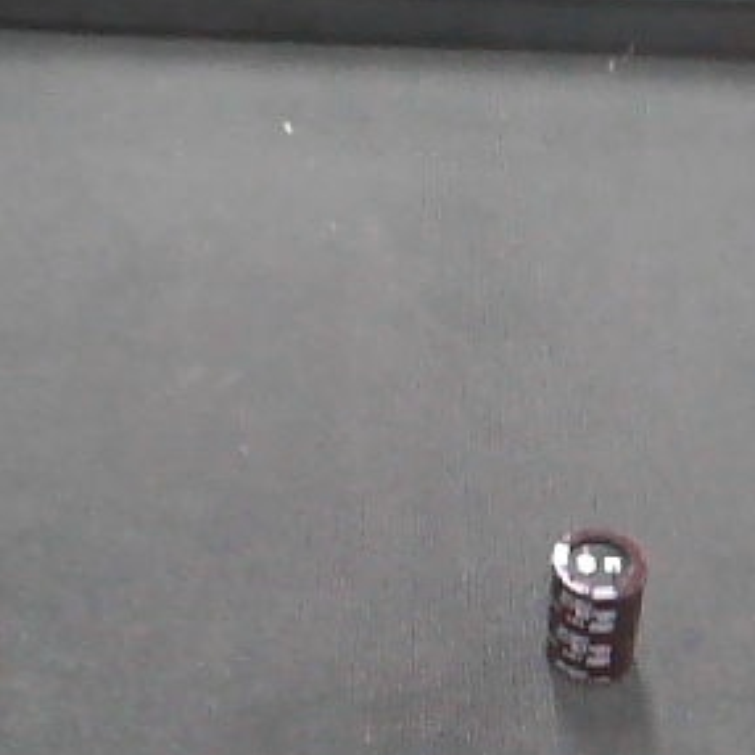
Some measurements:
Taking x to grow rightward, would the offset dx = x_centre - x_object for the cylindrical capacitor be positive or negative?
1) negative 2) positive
1) negative
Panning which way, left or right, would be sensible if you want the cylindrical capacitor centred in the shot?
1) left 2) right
2) right
